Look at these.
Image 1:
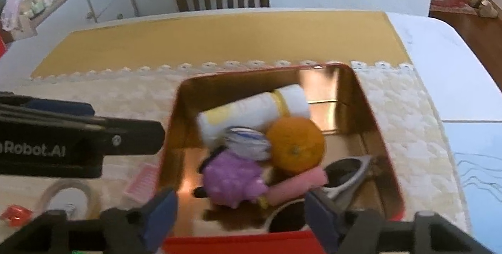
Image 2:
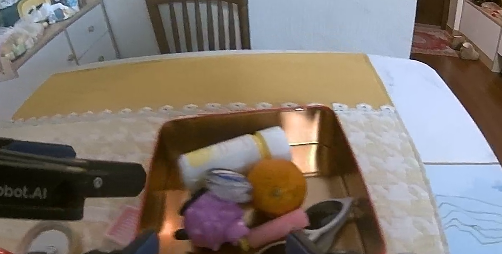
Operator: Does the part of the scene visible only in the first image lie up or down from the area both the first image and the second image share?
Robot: down
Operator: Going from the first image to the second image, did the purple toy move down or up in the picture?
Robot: down
